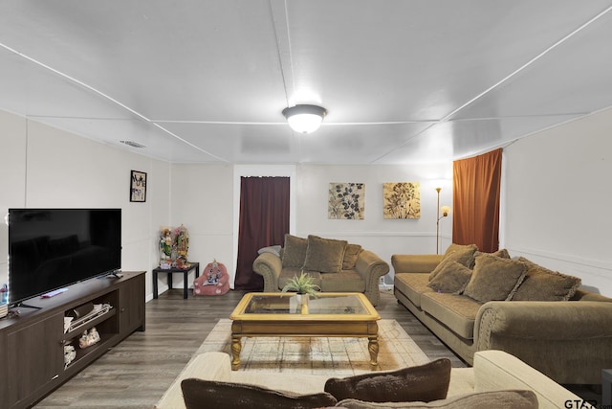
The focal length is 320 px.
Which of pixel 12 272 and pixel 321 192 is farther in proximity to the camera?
pixel 321 192

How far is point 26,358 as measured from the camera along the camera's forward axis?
2.19 metres

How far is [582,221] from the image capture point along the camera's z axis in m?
2.89

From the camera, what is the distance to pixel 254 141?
12.3 feet

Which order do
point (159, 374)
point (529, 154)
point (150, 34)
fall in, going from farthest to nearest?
point (529, 154) > point (159, 374) > point (150, 34)

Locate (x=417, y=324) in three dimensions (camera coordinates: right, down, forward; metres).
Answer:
(1.37, 1.46, 3.93)

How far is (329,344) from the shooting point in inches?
133

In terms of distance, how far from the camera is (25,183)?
2812mm

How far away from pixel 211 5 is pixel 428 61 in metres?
1.11

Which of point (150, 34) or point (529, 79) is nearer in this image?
point (150, 34)

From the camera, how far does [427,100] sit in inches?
89.9

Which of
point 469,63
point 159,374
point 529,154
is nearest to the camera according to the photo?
point 469,63

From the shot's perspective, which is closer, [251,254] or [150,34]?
[150,34]

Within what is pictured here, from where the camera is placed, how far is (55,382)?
2451mm

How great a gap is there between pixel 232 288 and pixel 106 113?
3.80 m

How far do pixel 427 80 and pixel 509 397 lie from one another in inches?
64.7

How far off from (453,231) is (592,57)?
3919 mm

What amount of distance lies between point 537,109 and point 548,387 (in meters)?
2.13

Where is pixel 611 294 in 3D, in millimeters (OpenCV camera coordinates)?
(2511, 739, 2635)

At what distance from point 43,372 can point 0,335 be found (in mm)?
525

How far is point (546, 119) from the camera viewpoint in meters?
2.90

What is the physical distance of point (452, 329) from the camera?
115 inches

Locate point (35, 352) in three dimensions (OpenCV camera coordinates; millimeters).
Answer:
(-1913, 1043, 2270)
